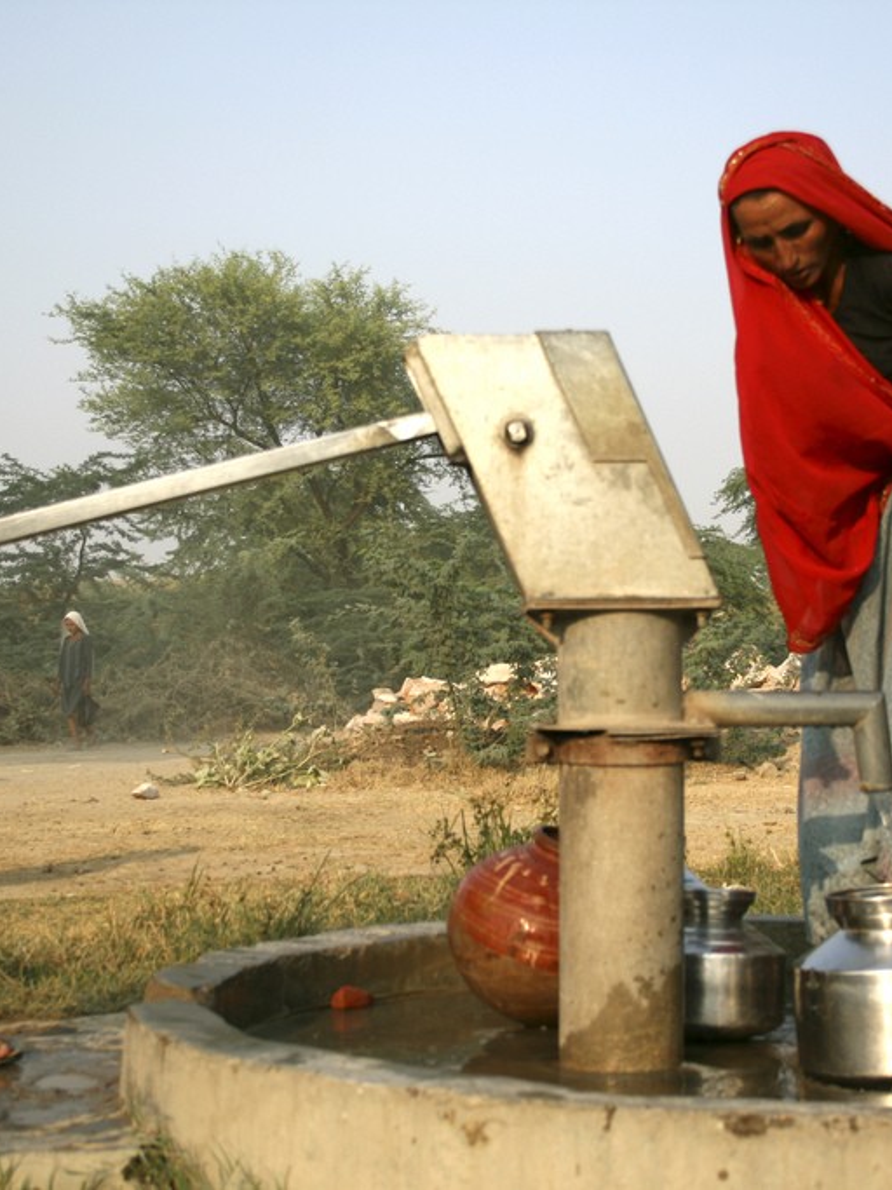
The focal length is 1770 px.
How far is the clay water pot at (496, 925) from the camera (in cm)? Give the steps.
Endpoints: (544, 825), (542, 1026)
Real size ≈ 38.0 cm
Size in the image = √((544 − 542)² + (1026 − 825)²) = 201 px
Distance from the camera = focal length × real size / size in the image = 1770 × 38.0 / 201 = 334.6 cm
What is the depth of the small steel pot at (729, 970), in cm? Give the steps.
Endpoints: (735, 886), (735, 1040)
Real size ≈ 28.1 cm
Size in the image = 1040 − 886 = 154 px
Distance from the camera = focal length × real size / size in the image = 1770 × 28.1 / 154 = 323.0 cm
